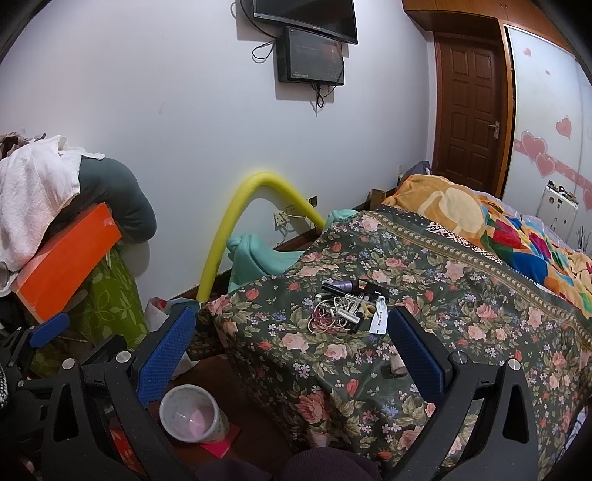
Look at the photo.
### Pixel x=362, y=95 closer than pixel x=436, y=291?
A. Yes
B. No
B

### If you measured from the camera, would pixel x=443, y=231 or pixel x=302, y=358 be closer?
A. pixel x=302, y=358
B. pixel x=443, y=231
A

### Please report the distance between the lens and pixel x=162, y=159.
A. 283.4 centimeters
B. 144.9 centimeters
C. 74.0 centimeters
C

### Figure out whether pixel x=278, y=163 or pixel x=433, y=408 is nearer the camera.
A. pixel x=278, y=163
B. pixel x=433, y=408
B

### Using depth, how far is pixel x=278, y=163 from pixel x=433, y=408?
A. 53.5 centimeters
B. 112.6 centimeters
B

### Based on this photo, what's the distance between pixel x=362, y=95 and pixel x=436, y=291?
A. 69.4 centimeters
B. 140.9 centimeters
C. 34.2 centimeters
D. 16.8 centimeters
B

